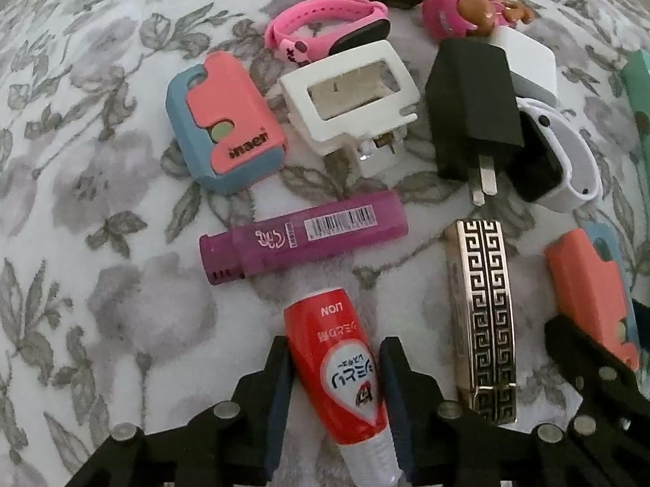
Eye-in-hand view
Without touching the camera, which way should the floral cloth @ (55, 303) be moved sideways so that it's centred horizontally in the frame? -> Right.
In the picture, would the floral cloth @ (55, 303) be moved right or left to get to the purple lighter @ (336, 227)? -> Right.
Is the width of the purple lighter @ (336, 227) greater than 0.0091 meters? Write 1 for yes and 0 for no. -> 1
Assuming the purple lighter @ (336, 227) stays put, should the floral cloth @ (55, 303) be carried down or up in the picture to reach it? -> Up.
